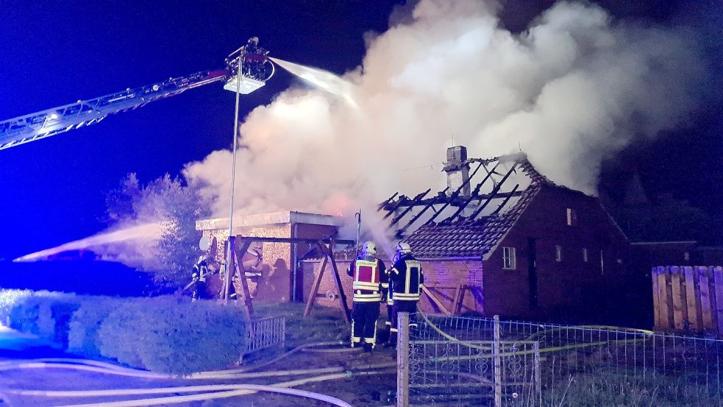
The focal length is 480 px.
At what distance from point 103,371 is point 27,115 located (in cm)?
1384

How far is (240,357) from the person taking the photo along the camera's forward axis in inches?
303

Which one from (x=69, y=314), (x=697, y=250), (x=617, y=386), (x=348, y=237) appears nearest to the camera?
(x=617, y=386)

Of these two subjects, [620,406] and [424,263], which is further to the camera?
[424,263]

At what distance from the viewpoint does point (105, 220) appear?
2353 centimetres

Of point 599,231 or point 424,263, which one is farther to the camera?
point 599,231

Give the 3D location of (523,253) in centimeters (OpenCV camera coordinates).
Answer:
(498, 154, 1466)

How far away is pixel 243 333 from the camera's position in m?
7.77

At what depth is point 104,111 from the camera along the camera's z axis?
18328 mm

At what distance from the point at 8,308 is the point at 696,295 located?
16611 millimetres

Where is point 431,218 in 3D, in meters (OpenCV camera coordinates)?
(2.42, 0.51, 16.47)

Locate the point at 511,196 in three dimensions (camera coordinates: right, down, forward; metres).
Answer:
(4.99, -0.24, 15.85)

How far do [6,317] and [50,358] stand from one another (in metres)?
5.85

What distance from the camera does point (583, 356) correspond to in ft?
26.4

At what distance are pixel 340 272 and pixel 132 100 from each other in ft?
36.0

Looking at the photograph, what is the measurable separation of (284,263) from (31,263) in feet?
35.5

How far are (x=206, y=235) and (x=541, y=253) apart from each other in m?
13.7

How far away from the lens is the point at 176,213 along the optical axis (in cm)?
1844

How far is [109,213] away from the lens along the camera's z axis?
2288cm

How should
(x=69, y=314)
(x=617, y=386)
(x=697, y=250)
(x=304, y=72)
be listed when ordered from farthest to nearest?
(x=697, y=250), (x=304, y=72), (x=69, y=314), (x=617, y=386)

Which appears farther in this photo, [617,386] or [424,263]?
[424,263]

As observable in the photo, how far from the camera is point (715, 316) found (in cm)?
1002

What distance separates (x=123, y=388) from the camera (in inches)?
242
